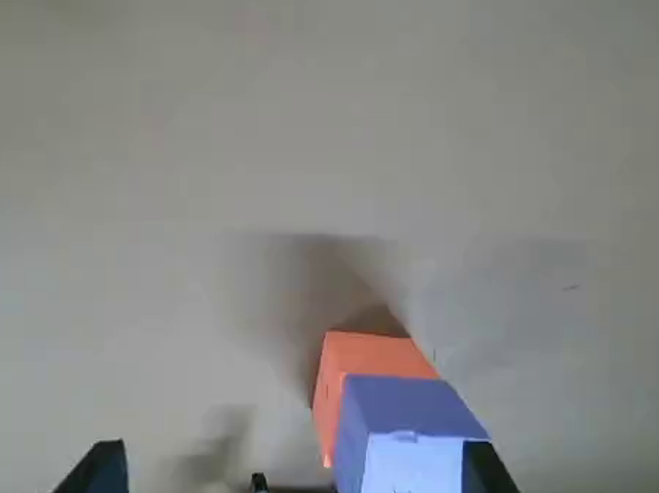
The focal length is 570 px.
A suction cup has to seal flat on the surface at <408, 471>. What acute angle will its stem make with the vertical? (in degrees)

2°

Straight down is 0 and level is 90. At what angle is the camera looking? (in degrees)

16°

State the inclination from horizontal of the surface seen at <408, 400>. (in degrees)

89°

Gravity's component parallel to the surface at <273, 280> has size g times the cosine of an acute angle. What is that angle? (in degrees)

90°

